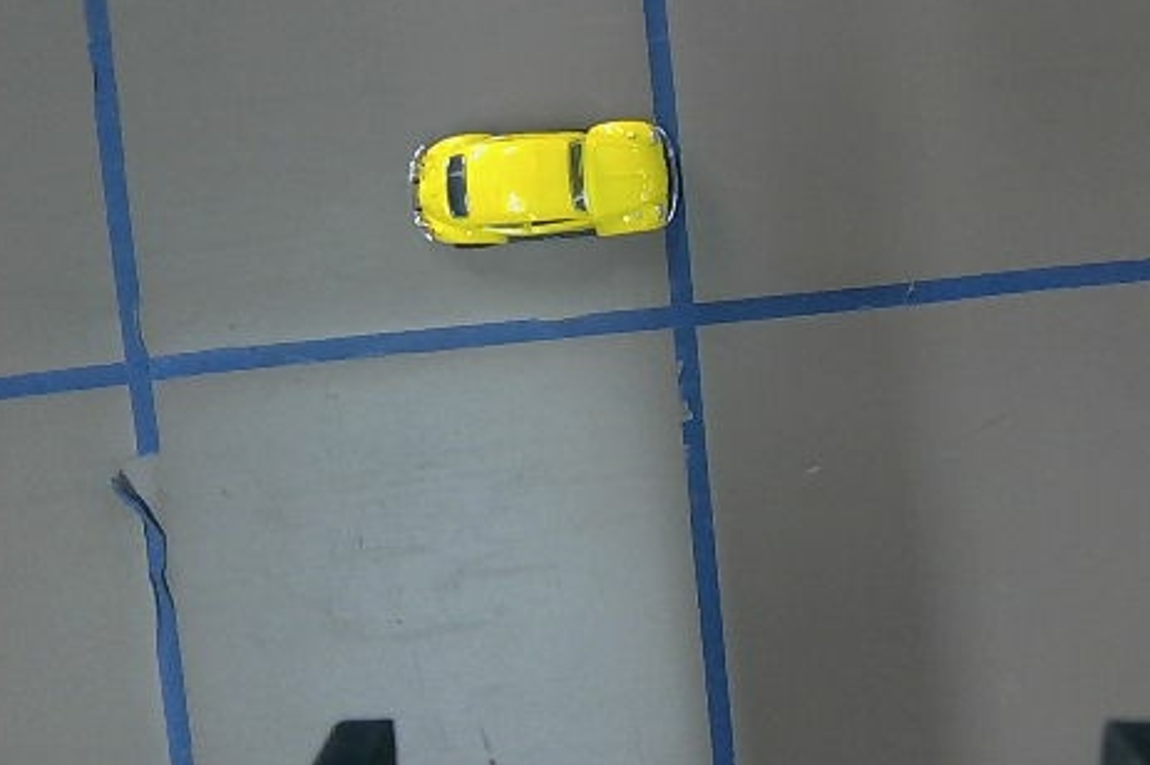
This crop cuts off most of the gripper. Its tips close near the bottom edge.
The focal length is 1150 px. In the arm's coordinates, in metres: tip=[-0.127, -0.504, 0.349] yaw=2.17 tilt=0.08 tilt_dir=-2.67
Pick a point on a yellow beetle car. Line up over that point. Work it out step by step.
Yellow beetle car: at (485, 187)
Spot straight below the gripper: (671, 439)
Gap right in the image: about -0.076 m
Gap up in the image: about 0.107 m
Image right, in the arm's axes = (cos(yaw), sin(yaw)) = (cos(2.17), sin(2.17)) = (-0.564, 0.826)
Image up, in the arm's axes = (-sin(yaw), cos(yaw)) = (-0.826, -0.564)
Move = gap right * image right + gap up * image up = -0.076 * (-0.564, 0.826) + 0.107 * (-0.826, -0.564) = (-0.046, -0.123) m
Target = tip + move = (-0.127, -0.504) + (-0.046, -0.123) = (-0.173, -0.627) m
Length of the move = sqrt((-0.046)^2 + (-0.123)^2) = 0.131 m
Lined up before moving (within 0.02 m)? 0.131 >= 0.02, so no
